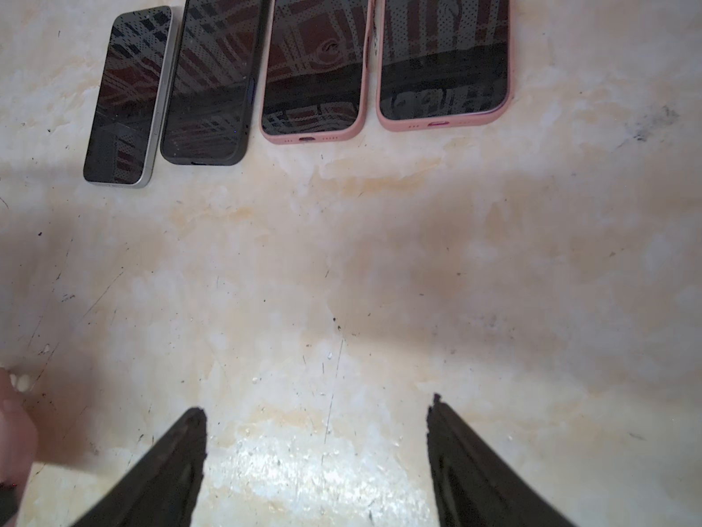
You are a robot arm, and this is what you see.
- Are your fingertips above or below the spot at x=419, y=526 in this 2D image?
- The fingertips appear above the spot at x=419, y=526 in the 2D image.
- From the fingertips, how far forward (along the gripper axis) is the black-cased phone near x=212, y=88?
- Still 19.9 cm.
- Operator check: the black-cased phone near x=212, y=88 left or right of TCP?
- Left, as far as I can tell.
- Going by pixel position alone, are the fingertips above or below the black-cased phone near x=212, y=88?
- The fingertips appear below the black-cased phone near x=212, y=88 in the image.
